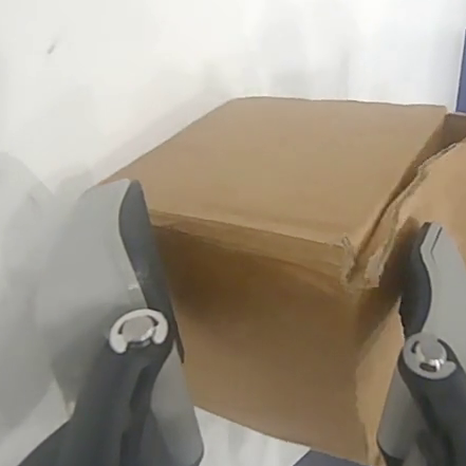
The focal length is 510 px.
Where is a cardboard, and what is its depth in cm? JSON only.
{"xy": [286, 211], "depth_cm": 11.8}
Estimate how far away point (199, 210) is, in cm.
12.1
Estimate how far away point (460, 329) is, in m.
0.102
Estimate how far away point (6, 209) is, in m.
0.119
